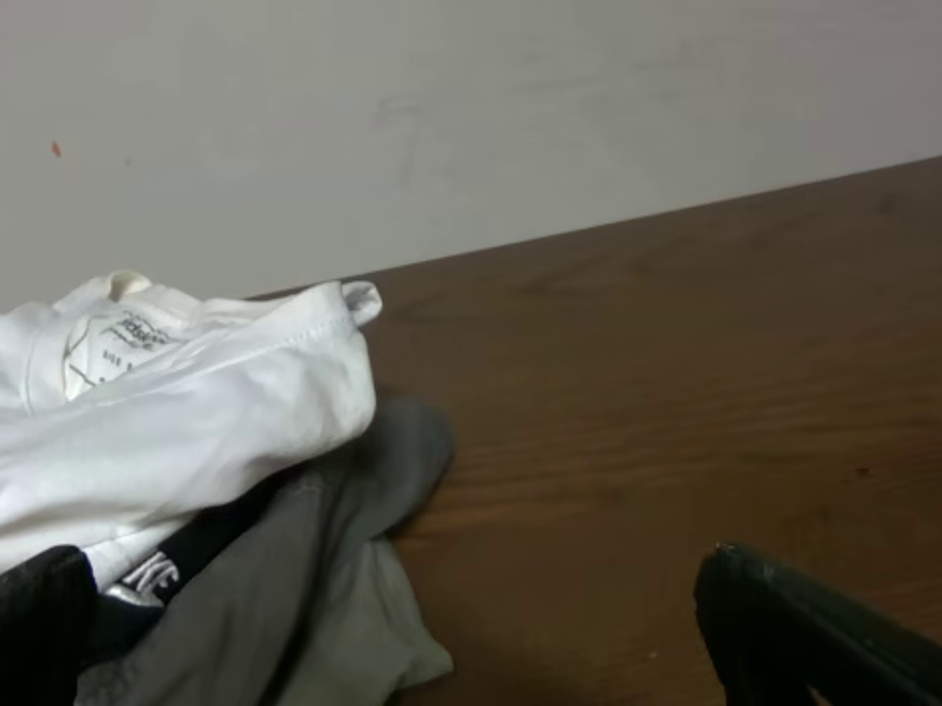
(1) If I want the fingers aimed exactly at the grey fabric at (375, 655), how do I shift them without going forward? A rough figure will do. Answer in a sentence.
Solution: The sideways and vertical offset from the gripper's axis to the grey fabric at (375, 655) is 1 cm to the left and 14 cm down.
(2) Checking: how far is the grey fabric at (375, 655) from my camera right now? A rough figure will do. Answer in a sentence.
Solution: From the viewpoint of this photo, the grey fabric at (375, 655) is 24 cm away.
(3) Is the fingertip distance to the white garment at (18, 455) shorter than 10 cm? Write 1 for yes and 0 for no.
Solution: 0
